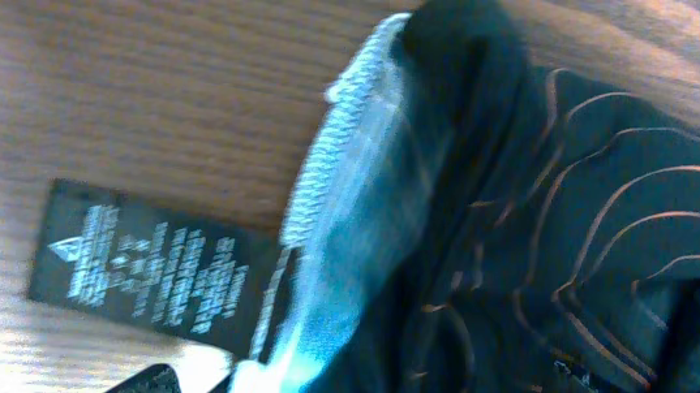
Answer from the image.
### Which direction in the camera image, right or left, would you advise sending the gripper so it ends up nearer the black care label at column 138, row 266?
left

### Nudge the black care label at column 138, row 266 a little rightward in the picture: are the jersey at column 570, row 234 and the black care label at column 138, row 266 then further apart or closer together?
closer together

### Hit the jersey at column 570, row 234 sideways toward the nearest side edge of the frame. Which way is that, left or right?
right

